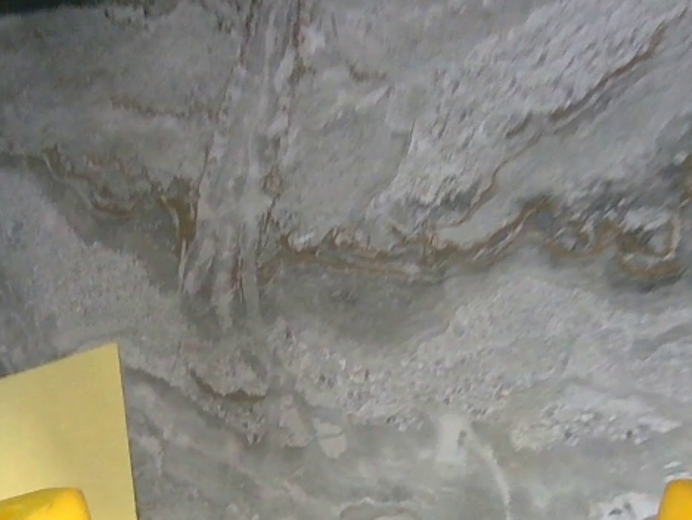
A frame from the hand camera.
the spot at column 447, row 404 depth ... 0.189 m
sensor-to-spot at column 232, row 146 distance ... 0.251 m
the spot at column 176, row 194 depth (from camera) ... 0.264 m
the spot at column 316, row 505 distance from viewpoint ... 0.208 m
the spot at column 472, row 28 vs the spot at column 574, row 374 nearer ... the spot at column 574, row 374
